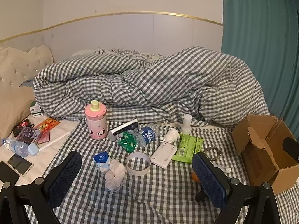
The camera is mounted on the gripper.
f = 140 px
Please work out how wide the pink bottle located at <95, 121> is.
3.2 in
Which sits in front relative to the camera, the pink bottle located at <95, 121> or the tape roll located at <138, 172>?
the tape roll
